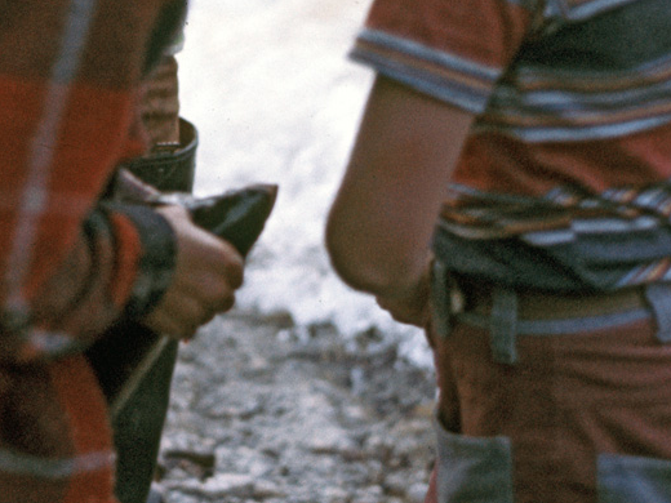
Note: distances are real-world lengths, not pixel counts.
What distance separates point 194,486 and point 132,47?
7.23 ft

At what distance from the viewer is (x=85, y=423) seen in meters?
1.17

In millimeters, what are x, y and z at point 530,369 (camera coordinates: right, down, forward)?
(199, 121, 1303)

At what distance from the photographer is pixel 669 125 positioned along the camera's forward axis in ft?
4.17

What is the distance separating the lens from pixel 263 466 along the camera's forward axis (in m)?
3.20

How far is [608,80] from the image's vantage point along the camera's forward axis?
3.97ft

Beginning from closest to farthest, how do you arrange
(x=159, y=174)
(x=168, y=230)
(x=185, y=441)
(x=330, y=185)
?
(x=168, y=230)
(x=159, y=174)
(x=185, y=441)
(x=330, y=185)

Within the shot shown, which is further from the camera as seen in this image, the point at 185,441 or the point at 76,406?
the point at 185,441

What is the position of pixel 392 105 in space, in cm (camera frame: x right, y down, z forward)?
(5, -13, 113)

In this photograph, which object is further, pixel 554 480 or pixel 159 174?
pixel 159 174

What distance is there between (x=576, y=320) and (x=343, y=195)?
28 cm

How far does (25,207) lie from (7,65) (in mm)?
113

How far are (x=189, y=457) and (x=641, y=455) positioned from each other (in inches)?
79.3

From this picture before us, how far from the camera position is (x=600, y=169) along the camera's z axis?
4.09 ft

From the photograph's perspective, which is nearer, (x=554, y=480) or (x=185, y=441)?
(x=554, y=480)

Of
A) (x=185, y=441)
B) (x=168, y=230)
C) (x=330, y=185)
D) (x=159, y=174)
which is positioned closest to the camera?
(x=168, y=230)

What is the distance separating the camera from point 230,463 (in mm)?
3203

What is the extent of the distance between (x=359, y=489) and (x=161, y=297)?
2041mm

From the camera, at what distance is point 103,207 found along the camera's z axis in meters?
1.13

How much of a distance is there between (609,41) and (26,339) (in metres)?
0.59

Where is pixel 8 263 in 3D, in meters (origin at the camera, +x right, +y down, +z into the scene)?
(-0.26, 0.01, 0.98)

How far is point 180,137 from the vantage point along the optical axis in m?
2.26

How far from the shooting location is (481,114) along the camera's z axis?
3.97 ft
